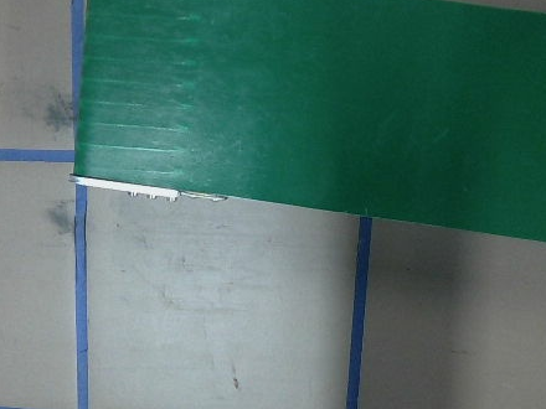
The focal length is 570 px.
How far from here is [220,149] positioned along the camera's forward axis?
15.99 inches

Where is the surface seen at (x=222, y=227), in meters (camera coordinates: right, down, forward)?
(-0.043, 0.020, 0.485)

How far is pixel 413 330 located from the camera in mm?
488

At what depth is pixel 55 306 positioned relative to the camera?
0.50 metres

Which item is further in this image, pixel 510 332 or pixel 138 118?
pixel 510 332

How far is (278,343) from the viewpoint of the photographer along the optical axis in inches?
19.50

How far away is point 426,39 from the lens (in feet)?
1.30

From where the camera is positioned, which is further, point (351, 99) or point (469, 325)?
point (469, 325)

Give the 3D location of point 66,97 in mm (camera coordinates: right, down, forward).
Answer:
(-172, -89, 478)

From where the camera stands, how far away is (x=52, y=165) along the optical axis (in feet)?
1.59

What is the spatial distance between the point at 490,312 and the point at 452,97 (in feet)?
0.64

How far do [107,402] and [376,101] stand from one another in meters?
0.35

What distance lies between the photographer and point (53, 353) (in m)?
0.51

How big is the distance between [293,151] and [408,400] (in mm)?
250

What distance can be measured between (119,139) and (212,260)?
5.39 inches

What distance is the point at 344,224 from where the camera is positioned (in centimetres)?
48.0

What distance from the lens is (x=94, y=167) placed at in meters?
0.41

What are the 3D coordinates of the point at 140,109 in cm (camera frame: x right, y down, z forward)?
(-9.3, -6.7, 40.5)

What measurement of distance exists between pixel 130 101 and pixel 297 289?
20.7cm

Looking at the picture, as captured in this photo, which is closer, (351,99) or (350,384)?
(351,99)

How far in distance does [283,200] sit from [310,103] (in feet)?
0.23
